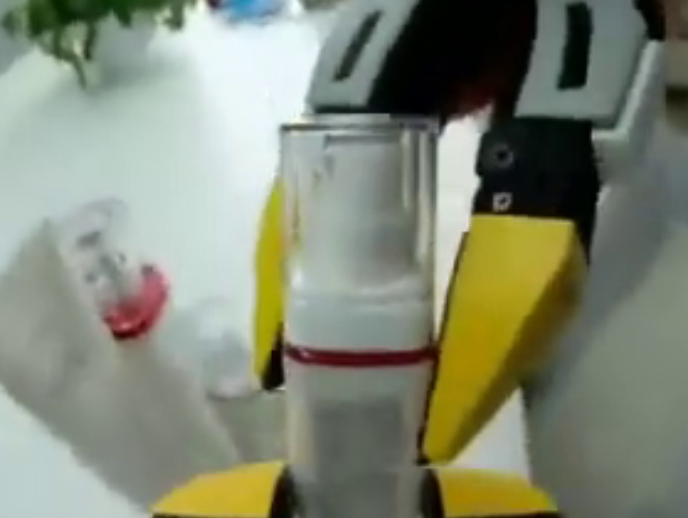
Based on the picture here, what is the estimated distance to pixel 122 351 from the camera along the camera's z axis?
0.21m

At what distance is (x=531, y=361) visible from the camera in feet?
0.31

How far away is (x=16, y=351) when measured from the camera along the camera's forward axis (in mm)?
148

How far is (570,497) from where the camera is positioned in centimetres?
26.2

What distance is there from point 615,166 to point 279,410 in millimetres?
203

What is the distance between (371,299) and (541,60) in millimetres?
65

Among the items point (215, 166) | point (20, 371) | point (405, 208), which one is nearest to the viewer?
point (405, 208)

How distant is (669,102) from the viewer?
7.180 feet

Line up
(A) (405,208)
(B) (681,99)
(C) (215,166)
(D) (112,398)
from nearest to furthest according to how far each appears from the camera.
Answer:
(A) (405,208)
(D) (112,398)
(C) (215,166)
(B) (681,99)

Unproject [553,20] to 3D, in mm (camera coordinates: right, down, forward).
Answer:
(49, -54, 105)

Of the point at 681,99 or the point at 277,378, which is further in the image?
the point at 681,99

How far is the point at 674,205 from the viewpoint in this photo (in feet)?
0.78

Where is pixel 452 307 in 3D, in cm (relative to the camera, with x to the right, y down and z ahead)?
(2.0, 0.9, 9.6)

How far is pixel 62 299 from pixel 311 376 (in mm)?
125

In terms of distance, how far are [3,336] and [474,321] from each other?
0.14 m

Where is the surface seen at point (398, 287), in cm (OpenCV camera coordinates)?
(0.9, 0.5, 8.9)

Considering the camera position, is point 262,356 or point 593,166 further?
point 262,356

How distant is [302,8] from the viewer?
3.617ft

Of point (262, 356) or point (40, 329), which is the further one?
point (40, 329)

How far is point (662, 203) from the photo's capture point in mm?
244

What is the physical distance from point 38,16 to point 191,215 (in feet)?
2.06

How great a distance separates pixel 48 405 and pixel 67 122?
738mm

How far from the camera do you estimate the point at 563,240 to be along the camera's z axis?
8.8 cm
